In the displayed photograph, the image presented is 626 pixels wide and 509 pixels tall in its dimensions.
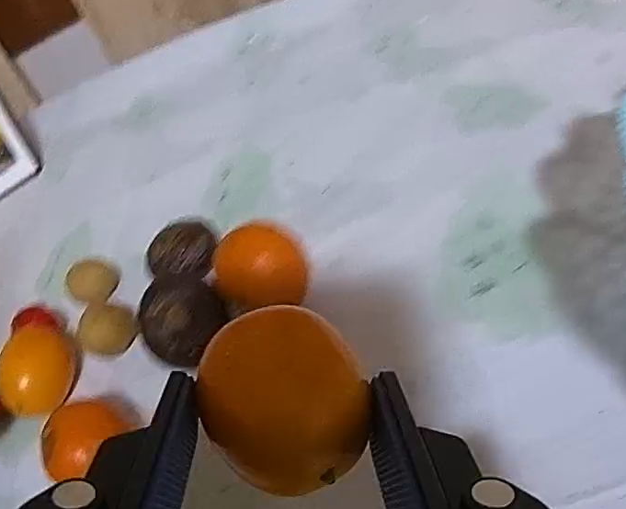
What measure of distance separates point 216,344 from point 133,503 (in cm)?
4.4

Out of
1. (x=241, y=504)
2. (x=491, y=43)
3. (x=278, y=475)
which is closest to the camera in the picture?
(x=278, y=475)

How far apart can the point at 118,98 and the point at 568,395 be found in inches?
18.70

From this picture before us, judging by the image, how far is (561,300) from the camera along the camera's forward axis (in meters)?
0.188

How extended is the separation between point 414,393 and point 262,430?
0.305 ft

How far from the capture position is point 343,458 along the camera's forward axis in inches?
4.26

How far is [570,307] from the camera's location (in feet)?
0.607

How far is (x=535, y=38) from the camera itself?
0.327 m

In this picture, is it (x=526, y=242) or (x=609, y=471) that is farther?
(x=526, y=242)

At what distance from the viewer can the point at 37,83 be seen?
80.0 centimetres

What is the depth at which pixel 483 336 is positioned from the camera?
191 mm

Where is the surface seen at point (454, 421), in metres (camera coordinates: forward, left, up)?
(0.172, -0.046, -0.053)

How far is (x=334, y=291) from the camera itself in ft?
0.766

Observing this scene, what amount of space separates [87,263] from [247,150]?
0.124 meters

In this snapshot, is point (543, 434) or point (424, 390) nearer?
point (543, 434)

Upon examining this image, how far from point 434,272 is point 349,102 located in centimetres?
16.3

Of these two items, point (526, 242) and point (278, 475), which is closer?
point (278, 475)

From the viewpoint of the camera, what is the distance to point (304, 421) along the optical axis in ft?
0.343

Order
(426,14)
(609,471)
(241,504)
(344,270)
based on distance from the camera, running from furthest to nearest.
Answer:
(426,14) → (344,270) → (241,504) → (609,471)

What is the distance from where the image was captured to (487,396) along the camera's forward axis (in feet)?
0.572

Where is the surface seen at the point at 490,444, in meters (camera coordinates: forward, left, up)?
(0.162, -0.055, -0.058)

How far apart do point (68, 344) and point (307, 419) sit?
0.601 ft

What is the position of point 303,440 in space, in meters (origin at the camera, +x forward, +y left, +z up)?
(0.104, 0.001, -0.036)
